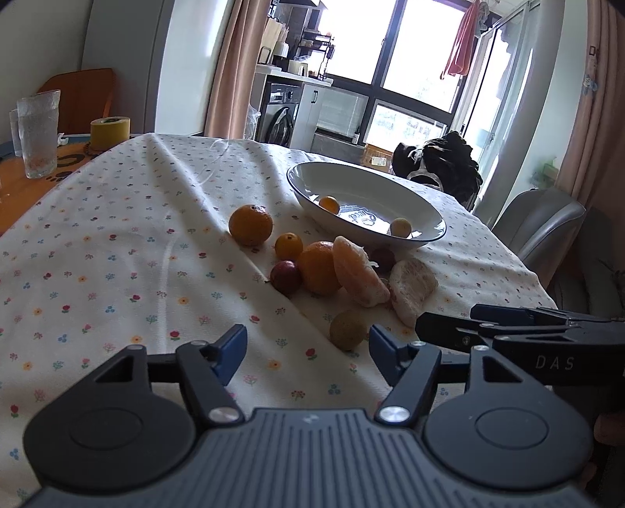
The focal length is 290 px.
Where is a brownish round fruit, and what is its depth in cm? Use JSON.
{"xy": [250, 224], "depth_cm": 24.9}
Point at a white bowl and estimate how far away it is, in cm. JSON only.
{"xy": [372, 200], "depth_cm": 40.6}
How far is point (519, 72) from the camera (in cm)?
101.4
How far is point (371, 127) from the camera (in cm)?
268.1
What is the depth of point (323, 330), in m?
0.201
